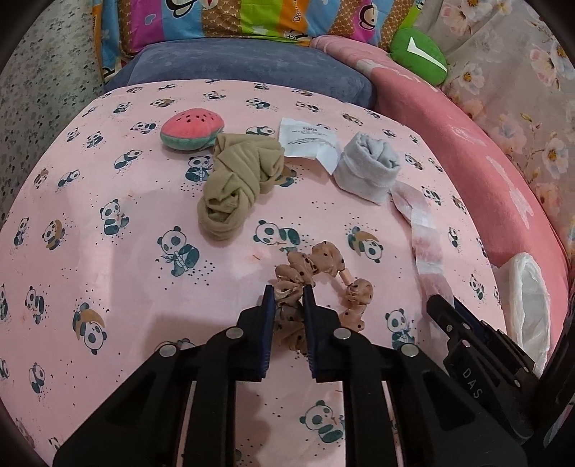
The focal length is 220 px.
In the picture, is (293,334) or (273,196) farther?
(273,196)

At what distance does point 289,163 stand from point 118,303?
7.56 inches

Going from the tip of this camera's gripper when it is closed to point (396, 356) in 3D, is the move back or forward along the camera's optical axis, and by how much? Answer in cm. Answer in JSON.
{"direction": "back", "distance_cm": 6.6}

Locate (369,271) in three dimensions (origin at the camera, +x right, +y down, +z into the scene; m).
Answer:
(0.066, 0.031, 0.169)

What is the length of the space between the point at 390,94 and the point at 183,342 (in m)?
0.734

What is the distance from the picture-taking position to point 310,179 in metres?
0.206

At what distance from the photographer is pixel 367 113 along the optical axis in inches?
13.85

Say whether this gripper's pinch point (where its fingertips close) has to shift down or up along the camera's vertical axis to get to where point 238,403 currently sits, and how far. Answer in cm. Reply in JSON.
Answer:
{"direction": "down", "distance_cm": 6.7}

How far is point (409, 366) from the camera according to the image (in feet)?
0.182

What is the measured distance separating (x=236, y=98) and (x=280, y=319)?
0.290 meters

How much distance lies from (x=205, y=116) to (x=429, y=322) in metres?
0.279

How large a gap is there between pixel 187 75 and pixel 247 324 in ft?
1.608

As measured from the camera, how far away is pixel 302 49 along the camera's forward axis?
63.6 cm

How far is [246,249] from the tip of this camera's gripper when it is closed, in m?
0.044

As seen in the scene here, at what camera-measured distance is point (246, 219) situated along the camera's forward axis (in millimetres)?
168

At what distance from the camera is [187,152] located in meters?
0.192

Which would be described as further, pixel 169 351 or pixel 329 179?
pixel 329 179

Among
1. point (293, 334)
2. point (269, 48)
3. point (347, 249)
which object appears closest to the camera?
point (293, 334)

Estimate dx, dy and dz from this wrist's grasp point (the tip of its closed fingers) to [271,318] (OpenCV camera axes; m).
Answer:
(-0.007, 0.002, -0.039)

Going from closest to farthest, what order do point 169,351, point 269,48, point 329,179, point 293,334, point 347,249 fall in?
1. point 169,351
2. point 293,334
3. point 347,249
4. point 329,179
5. point 269,48

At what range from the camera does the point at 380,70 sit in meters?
0.527

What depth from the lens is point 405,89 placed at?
47.4 cm

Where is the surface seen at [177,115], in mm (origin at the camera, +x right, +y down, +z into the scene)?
(-105, -113, 170)

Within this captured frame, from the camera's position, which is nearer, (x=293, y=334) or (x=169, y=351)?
(x=169, y=351)

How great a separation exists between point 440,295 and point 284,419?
0.501 feet

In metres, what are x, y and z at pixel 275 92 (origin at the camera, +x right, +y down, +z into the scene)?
(-0.021, -0.227, 0.304)

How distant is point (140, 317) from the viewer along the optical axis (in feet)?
0.366
